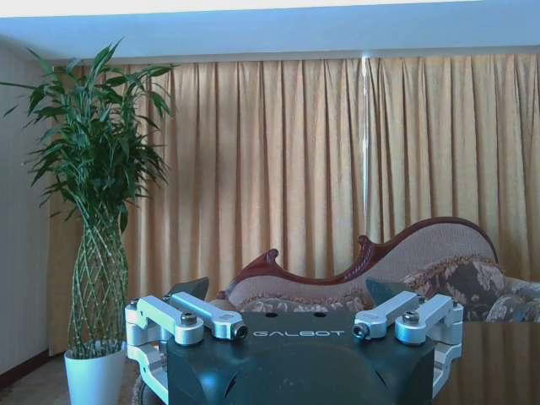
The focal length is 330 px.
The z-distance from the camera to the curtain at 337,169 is 2.59 meters.
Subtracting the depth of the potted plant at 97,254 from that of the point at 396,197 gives 0.71 meters.
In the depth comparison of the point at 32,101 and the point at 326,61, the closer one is the point at 32,101.
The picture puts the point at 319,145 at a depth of 2.61 meters.
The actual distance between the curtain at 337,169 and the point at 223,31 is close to 1.26 meters.
